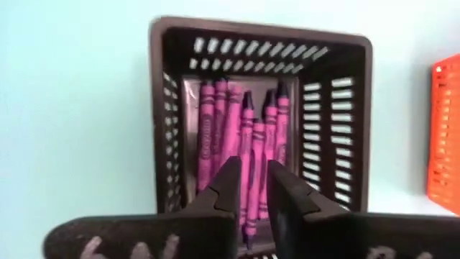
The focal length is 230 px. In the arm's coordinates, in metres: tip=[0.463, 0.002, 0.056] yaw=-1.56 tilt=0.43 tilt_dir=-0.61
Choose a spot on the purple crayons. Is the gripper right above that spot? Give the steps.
Purple crayons: pixel (216, 137)
Spot straight below the gripper: (227, 156)
Offset right in the picture ≈ -0.012 m
Offset up in the picture ≈ 0.014 m
Picture right, in the arm's axes = (cos(yaw), sin(yaw)) = (cos(-1.56), sin(-1.56)) = (0.011, -1.000)
Picture up, in the arm's axes = (-sin(yaw), cos(yaw)) = (1.000, 0.011)
Move = offset right * picture right + offset up * picture up = -0.012 * (0.011, -1.000) + 0.014 * (1.000, 0.011) = (0.014, 0.012) m
Goal = tip + move = (0.463, 0.002) + (0.014, 0.012) = (0.477, 0.014) m
Length of the move = sqrt(0.014^2 + 0.012^2) = 0.018 m
Lined up (within 0.02 m)? 0.018 < 0.02, so yes
